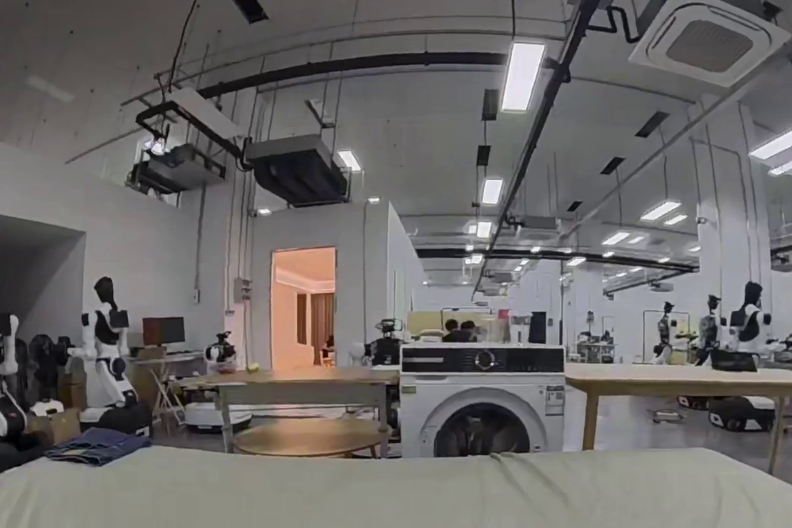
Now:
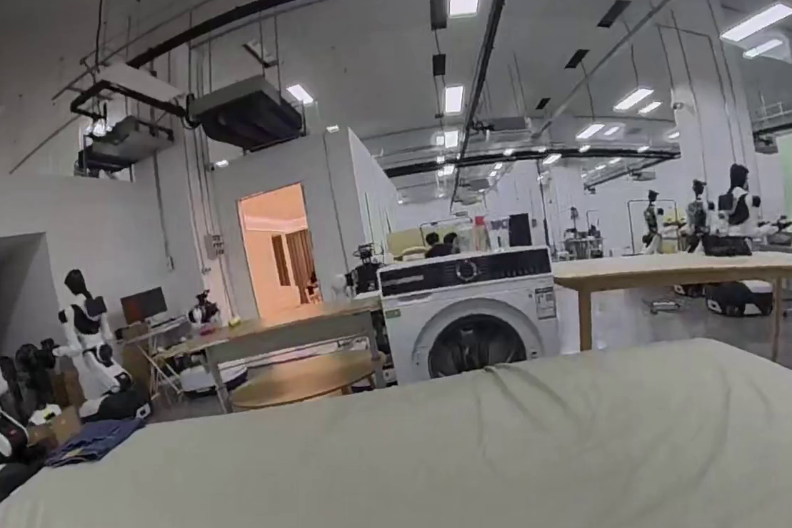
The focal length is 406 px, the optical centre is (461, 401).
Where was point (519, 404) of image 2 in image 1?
[520, 489]
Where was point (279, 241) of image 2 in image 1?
[304, 300]
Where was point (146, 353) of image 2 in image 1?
[156, 377]
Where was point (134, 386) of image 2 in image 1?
[139, 407]
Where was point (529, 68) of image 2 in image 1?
[566, 171]
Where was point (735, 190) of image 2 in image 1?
[747, 307]
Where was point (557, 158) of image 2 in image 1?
[581, 261]
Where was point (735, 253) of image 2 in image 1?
[742, 369]
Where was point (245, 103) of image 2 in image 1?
[298, 159]
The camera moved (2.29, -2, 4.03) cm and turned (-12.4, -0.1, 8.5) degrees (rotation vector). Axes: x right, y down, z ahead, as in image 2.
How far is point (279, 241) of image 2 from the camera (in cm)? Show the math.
Same point in image 1: (304, 300)
Lens distortion: too large to triangulate
Depth ≈ 633.5 cm
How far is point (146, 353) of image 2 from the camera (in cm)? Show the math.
Same point in image 1: (156, 377)
Lens distortion: too large to triangulate
Depth ≈ 362.1 cm
